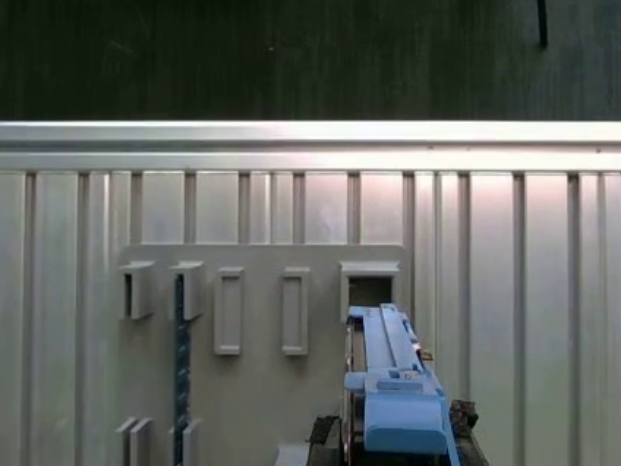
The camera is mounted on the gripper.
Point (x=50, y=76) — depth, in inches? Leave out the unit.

50.2

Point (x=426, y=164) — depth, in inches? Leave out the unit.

16.3

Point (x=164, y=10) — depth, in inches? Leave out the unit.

49.1

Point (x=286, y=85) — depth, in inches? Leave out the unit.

48.3

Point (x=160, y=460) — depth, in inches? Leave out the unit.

16.7

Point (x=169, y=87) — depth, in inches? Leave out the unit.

49.3

